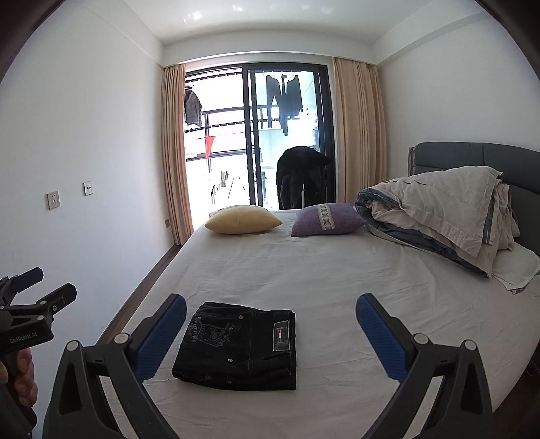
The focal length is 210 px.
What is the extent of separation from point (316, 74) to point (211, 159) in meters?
2.158

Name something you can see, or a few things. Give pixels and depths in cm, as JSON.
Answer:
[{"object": "folded pants", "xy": [240, 348], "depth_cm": 42.8}, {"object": "balcony door", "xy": [287, 135], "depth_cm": 290.9}, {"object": "white bed", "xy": [338, 270], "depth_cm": 79.0}]

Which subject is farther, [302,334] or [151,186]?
[151,186]

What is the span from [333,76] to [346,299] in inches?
112.21

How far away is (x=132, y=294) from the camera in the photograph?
143.1cm

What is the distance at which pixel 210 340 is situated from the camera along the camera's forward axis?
441mm

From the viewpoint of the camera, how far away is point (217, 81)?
2597mm

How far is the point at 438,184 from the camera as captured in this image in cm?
79.3

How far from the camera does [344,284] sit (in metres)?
0.692

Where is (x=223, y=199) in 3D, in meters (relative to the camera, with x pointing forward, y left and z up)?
(3.256, 0.749, 0.542)

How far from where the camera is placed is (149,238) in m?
1.771

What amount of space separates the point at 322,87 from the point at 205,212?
99.41 inches

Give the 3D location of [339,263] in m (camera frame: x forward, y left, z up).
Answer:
(0.849, -0.295, -0.130)

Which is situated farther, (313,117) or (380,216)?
(313,117)

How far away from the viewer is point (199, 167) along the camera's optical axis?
3193 mm

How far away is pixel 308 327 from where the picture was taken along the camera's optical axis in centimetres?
51.0

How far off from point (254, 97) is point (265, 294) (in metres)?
2.836

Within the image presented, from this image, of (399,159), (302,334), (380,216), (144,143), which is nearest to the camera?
(302,334)
